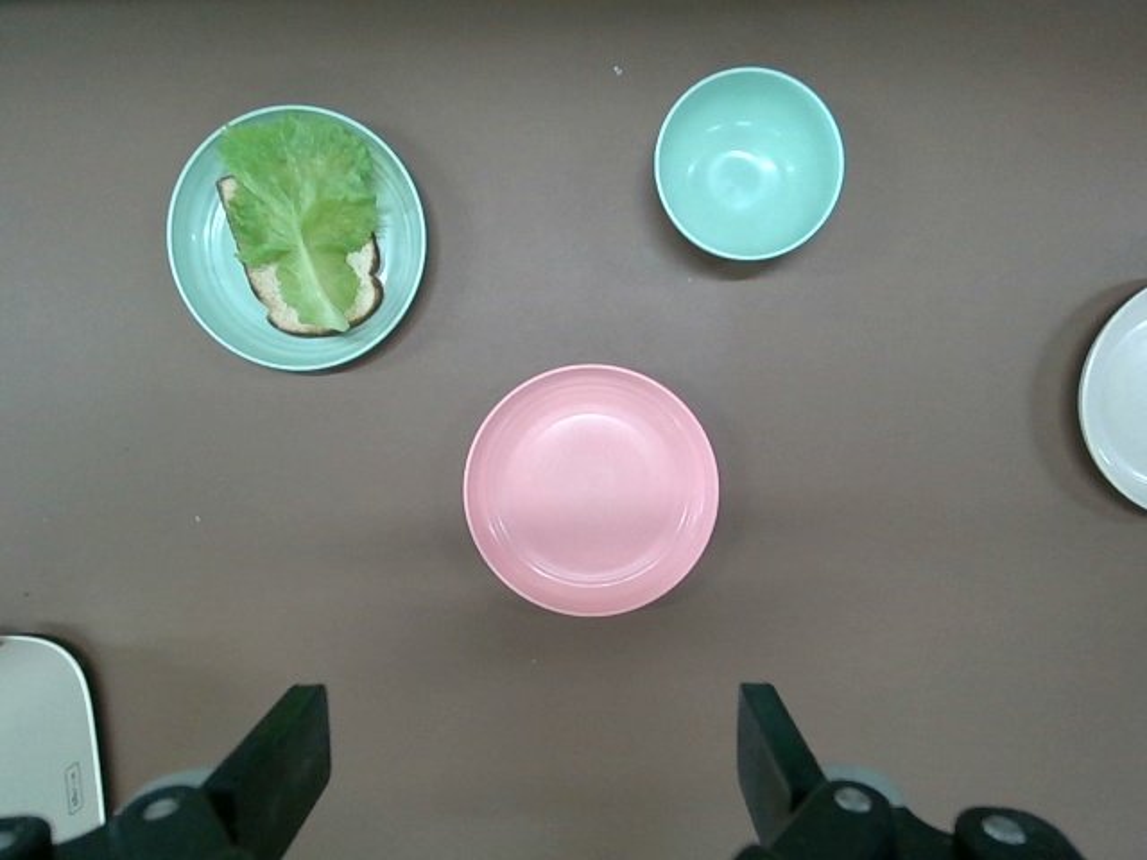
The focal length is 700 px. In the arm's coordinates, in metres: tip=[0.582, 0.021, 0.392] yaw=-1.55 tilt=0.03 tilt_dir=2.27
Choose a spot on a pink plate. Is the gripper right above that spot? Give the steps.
Pink plate: pixel (592, 466)
Where the gripper would land: (577, 463)
Offset right in the picture ≈ 0.012 m
Offset up in the picture ≈ -0.002 m
Picture right, in the arm's axes = (cos(yaw), sin(yaw)) = (cos(-1.55), sin(-1.55)) = (0.021, -1.000)
Picture up, in the arm's axes = (-sin(yaw), cos(yaw)) = (1.000, 0.021)
Move = offset right × picture right + offset up × picture up = 0.012 × (0.021, -1.000) + (-0.002) × (1.000, 0.021) = (-0.002, -0.012) m
New position = tip + move = (0.582, 0.021) + (-0.002, -0.012) = (0.580, 0.009) m
Length of the move = √((-0.002)² + (-0.012)²) = 0.012 m
Lined up (within 0.02 m)? 0.012 < 0.02, so yes
